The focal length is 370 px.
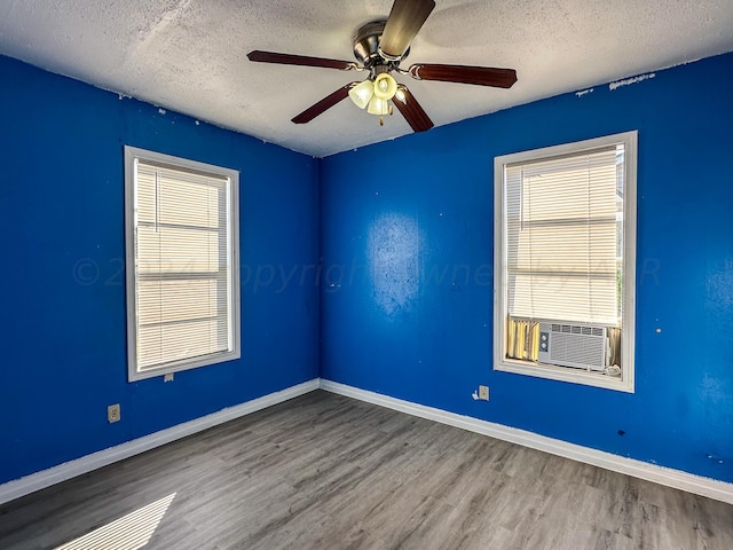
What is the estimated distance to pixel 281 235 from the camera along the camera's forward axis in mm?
3898

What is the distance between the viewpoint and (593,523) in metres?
2.04

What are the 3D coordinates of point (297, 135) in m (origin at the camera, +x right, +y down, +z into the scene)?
(-0.67, -1.35, 3.58)

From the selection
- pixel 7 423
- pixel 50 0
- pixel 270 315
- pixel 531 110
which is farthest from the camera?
pixel 270 315

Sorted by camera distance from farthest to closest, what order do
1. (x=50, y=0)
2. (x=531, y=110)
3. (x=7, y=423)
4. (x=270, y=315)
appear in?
(x=270, y=315) → (x=531, y=110) → (x=7, y=423) → (x=50, y=0)

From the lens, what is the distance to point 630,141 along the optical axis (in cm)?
248

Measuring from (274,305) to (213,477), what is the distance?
1.72 meters

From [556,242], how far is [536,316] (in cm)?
60

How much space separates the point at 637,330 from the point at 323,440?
2454mm

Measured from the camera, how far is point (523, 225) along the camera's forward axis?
297 cm

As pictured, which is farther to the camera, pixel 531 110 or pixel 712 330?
pixel 531 110

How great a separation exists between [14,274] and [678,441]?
429 cm

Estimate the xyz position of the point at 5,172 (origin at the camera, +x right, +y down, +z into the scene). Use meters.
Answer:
(-2.18, -0.62, 2.22)

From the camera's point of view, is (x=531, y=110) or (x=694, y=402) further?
(x=531, y=110)

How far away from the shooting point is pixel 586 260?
8.86 feet

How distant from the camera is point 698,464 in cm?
230

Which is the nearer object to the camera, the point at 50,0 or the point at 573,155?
the point at 50,0

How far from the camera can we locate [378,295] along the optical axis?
152 inches

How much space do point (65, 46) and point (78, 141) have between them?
61 cm

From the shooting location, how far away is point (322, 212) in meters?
4.34

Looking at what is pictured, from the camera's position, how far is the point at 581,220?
271 cm

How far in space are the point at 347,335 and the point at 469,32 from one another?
119 inches

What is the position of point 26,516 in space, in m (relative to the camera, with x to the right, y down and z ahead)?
(-1.92, 1.37, 2.09)
